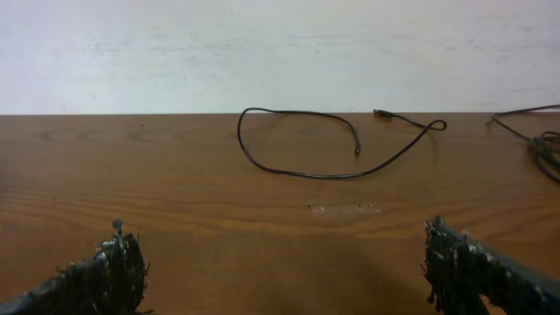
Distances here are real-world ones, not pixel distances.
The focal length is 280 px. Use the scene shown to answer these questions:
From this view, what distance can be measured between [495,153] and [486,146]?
22mm

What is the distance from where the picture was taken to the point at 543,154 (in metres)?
0.43

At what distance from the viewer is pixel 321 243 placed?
308mm

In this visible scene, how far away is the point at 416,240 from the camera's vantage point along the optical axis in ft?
1.01

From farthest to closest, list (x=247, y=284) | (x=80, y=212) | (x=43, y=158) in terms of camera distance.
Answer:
(x=43, y=158)
(x=80, y=212)
(x=247, y=284)

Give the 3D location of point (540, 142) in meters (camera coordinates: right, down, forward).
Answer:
(0.434, -0.023, 0.464)

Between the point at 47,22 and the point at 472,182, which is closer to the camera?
the point at 472,182

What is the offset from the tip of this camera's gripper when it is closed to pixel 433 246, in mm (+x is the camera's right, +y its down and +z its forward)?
(49, -6, -6)

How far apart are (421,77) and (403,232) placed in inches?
14.33

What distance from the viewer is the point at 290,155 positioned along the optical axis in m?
0.47

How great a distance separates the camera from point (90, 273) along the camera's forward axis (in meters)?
0.07

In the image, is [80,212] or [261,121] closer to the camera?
[80,212]

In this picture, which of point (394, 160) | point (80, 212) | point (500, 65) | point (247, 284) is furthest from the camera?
point (500, 65)

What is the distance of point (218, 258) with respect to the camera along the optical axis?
0.981 feet

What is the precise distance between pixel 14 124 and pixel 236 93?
50.5 centimetres

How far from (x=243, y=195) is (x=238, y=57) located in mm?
305

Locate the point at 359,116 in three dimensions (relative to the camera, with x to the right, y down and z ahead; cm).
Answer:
(16.6, -8.0, 57.6)

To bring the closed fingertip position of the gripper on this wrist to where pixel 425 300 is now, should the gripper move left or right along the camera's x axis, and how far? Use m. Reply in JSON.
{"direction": "right", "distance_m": 0.132}

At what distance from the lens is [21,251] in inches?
12.54

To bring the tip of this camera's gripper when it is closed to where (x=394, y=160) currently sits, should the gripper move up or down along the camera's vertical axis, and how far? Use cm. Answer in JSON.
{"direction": "up", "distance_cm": 2.8}

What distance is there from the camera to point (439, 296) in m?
0.08

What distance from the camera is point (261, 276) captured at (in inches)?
10.96

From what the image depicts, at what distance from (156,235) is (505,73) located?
26.20 inches

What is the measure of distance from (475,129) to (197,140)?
0.51m

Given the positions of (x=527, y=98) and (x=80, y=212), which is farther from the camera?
(x=527, y=98)

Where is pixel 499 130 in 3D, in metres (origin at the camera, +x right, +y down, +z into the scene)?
(0.399, -0.046, 0.505)

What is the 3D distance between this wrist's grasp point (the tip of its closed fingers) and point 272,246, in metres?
0.22
